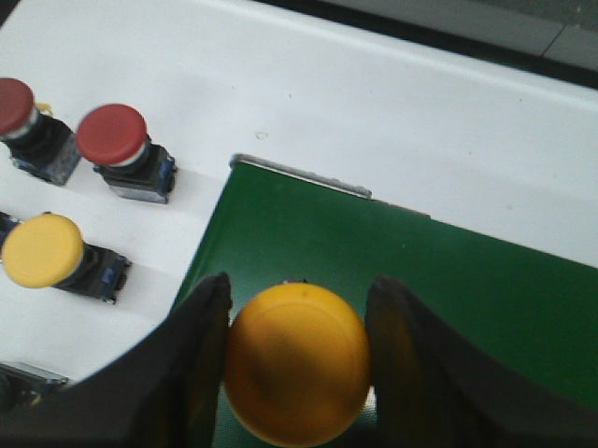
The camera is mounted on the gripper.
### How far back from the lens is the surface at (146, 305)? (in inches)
Somewhere near 11.4 in.

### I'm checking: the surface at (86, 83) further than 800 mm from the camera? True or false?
false

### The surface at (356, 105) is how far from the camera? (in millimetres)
355 mm or so.

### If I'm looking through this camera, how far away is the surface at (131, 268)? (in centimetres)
Roughly 29.6 cm.

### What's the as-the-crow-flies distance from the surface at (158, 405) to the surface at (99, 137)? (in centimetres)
Close to 20.8 cm.

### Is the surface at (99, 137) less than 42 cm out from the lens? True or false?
true

